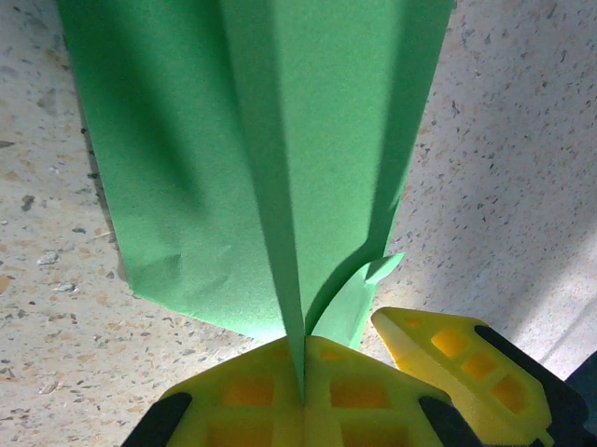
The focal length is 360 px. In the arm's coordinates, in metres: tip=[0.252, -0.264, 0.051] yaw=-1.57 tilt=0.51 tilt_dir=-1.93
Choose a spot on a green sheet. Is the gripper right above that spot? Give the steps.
Green sheet: pixel (254, 123)
Spot straight below the gripper: (249, 263)
Offset right in the picture: about 0.006 m
Offset up in the picture: about 0.047 m
Picture right, in the arm's axes = (cos(yaw), sin(yaw)) = (cos(-1.57), sin(-1.57)) = (0.001, -1.000)
Picture up, in the arm's axes = (-sin(yaw), cos(yaw)) = (1.000, 0.001)
Move = offset right * picture right + offset up * picture up = 0.006 * (0.001, -1.000) + 0.047 * (1.000, 0.001) = (0.047, -0.006) m
Target = tip + move = (0.252, -0.264) + (0.047, -0.006) = (0.299, -0.270) m
Length of the move = sqrt(0.047^2 + (-0.006)^2) = 0.047 m
Lined up (within 0.02 m)? 0.047 >= 0.02, so no
